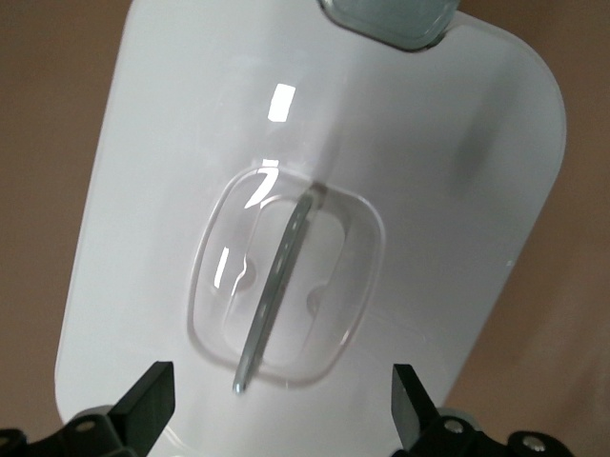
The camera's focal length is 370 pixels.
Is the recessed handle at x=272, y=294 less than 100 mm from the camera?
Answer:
Nope.
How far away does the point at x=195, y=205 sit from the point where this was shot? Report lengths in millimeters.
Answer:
226
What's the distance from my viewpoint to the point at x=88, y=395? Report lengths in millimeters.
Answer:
219
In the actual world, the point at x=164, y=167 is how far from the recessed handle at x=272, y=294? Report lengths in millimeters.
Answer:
104
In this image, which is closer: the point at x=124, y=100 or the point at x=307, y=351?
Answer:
point at x=124, y=100
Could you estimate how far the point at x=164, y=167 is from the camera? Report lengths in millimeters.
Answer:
210
